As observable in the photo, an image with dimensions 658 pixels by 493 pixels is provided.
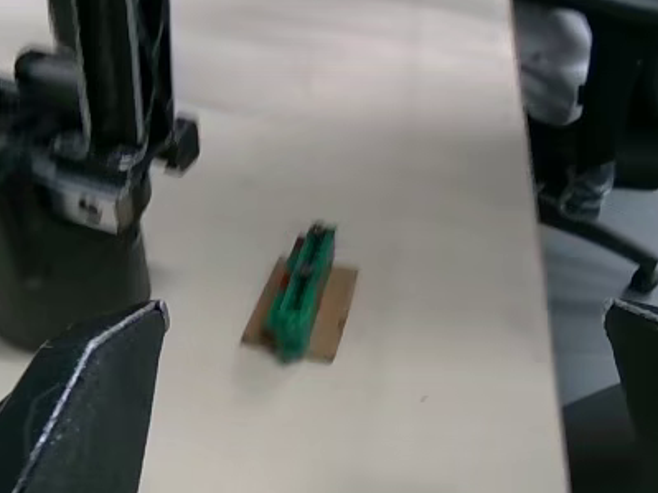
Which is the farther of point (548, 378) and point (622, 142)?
point (622, 142)

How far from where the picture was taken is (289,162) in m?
0.27

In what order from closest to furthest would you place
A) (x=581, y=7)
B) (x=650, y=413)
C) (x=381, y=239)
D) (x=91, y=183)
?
(x=650, y=413) < (x=91, y=183) < (x=381, y=239) < (x=581, y=7)

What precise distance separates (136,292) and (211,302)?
2.6cm

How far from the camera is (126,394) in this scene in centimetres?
8.4

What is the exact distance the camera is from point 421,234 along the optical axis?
0.776 feet

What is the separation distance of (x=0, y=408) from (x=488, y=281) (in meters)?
0.17

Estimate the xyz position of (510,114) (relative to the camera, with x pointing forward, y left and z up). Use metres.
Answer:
(0.316, -0.087, 0.063)

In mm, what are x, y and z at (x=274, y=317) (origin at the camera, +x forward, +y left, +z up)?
(186, 16, -20)

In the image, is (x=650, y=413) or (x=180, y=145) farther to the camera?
(x=180, y=145)

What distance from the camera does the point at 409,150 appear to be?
0.28 metres

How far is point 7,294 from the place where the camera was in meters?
0.16

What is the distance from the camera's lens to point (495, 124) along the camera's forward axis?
30.8 centimetres

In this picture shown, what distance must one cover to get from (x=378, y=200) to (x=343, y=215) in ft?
0.06

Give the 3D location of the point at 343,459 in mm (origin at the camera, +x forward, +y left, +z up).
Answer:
(162, -4, -54)

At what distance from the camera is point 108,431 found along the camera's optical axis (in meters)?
0.08

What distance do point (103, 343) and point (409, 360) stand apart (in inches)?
4.89

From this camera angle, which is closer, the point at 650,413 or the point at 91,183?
the point at 650,413

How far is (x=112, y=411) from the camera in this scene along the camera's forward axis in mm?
79

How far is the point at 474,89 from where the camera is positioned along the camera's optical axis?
33.4cm

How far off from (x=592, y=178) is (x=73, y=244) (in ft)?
2.84

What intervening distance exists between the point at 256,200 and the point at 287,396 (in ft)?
0.30

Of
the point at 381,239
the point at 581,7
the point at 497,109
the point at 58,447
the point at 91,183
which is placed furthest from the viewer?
the point at 581,7
